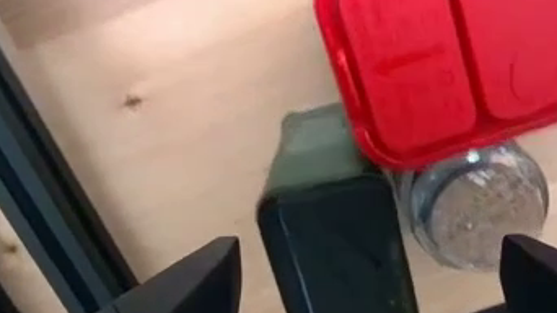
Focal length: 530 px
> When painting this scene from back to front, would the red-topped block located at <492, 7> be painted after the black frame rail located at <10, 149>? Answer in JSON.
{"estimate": "yes"}
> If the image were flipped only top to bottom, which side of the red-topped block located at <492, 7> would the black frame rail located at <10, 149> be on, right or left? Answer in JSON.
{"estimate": "left"}
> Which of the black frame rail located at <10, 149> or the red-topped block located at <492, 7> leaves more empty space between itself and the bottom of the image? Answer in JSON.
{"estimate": "the red-topped block"}
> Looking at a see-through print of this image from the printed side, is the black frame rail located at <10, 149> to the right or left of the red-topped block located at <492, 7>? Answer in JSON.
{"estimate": "left"}
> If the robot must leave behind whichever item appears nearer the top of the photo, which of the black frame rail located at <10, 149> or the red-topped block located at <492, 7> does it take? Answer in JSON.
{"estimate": "the black frame rail"}
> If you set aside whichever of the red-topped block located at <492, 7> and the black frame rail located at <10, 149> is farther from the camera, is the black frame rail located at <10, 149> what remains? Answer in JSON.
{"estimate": "no"}
